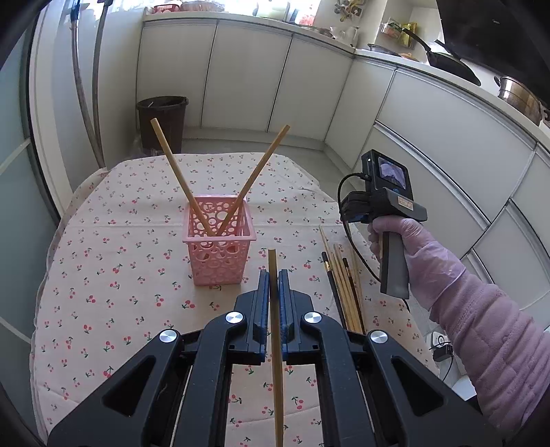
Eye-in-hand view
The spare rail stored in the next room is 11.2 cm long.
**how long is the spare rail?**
11.2 cm

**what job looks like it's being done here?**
sorting sticks into a holder

**which one is more distant the white cupboards seen at (248, 76) or the cloth seen at (120, 275)**
white cupboards

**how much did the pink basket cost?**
Can't tell the price from a photo.

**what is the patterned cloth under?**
It's under the pink basket and the loose sticks.

